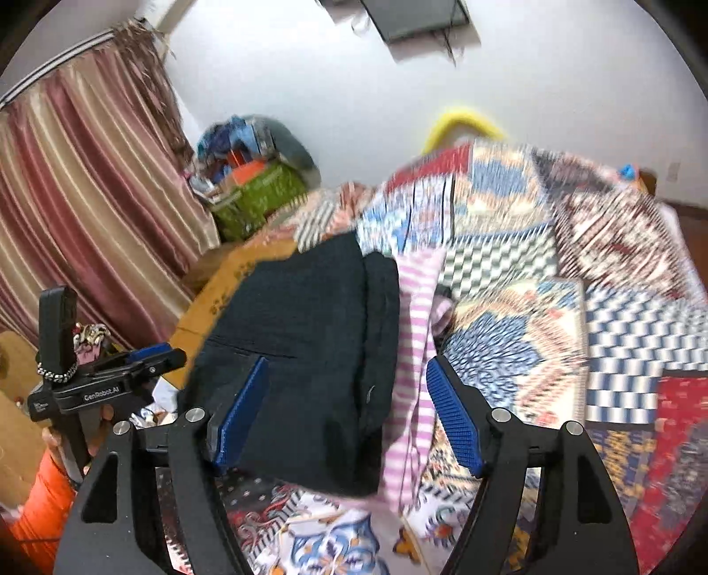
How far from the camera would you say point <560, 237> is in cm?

27.1 cm or so.

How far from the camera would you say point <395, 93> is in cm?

103.2 cm or so.

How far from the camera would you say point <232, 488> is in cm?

23.6 cm or so.

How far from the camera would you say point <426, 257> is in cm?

27.0 cm or so.

